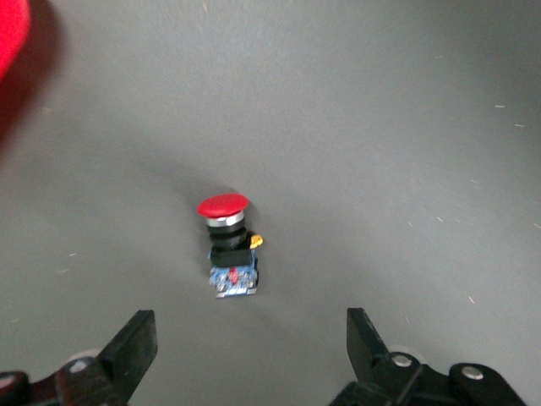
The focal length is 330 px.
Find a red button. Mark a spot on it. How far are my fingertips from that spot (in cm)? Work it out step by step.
Where the fingertips would meet: at (252, 330), depth: about 16.4 cm
Red button: at (228, 205), depth: about 24.3 cm
Ahead = object depth - fingertip depth = 24.3 - 16.4 = 7.9 cm
Right of the fingertips: about -2.3 cm
Down from the fingertips: about -6.3 cm
Total distance = sqrt(ahead^2 + right^2 + down^2) = sqrt(7.9^2 + (-2.3)^2 + (-6.3)^2) = 10.4 cm
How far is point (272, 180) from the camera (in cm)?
25.7
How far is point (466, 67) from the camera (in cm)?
23.8
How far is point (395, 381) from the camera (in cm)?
9.5
